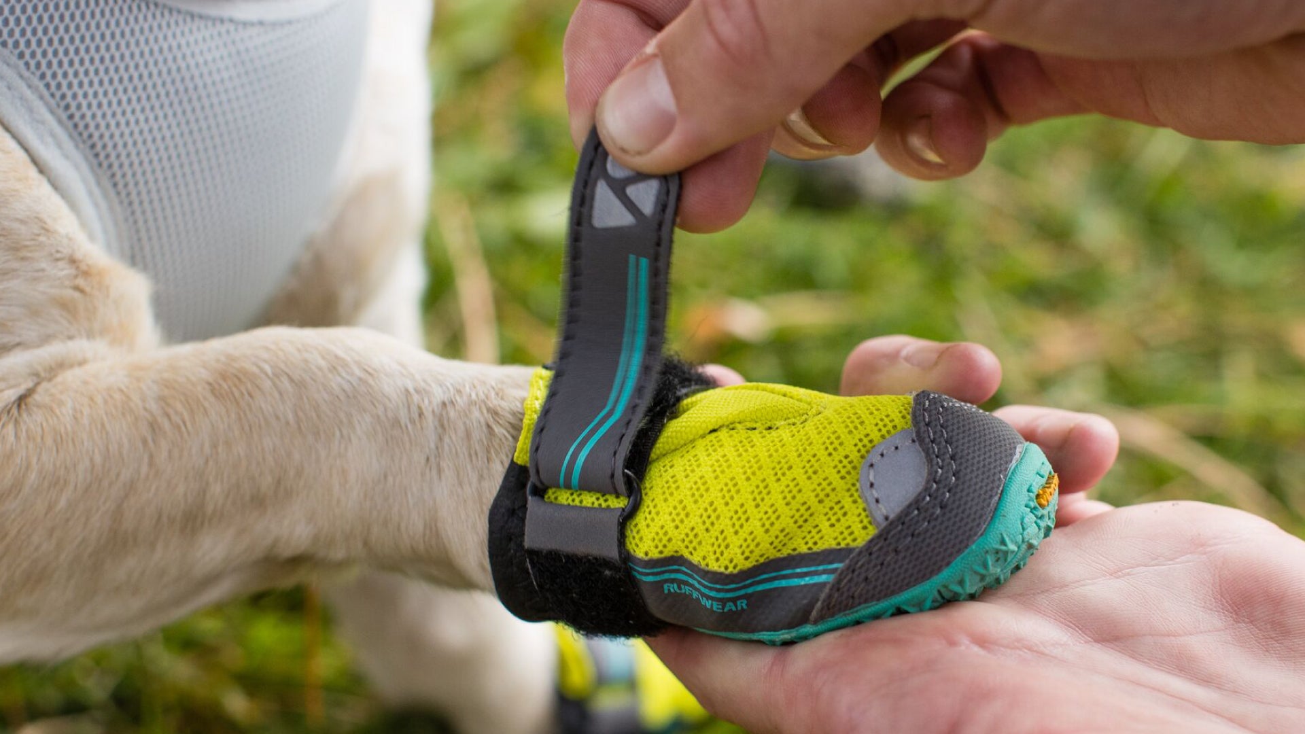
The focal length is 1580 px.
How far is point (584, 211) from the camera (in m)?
0.320
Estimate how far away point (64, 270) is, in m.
0.335
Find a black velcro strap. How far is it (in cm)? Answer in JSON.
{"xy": [578, 572], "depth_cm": 30.9}
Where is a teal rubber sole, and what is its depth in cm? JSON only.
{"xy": [964, 569], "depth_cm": 29.3}
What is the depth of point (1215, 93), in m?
0.361
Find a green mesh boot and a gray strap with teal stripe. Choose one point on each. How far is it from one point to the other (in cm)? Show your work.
Green mesh boot: at (736, 469), depth ~ 30.4 cm
Gray strap with teal stripe: at (601, 353), depth ~ 32.1 cm
Difference across the image ~ 3.5 cm
Depth difference = 32.1 - 30.4 = 1.7 cm
Total distance = sqrt(difference across the image**2 + depth difference**2) = sqrt(3.5**2 + 1.7**2) = 3.9 cm
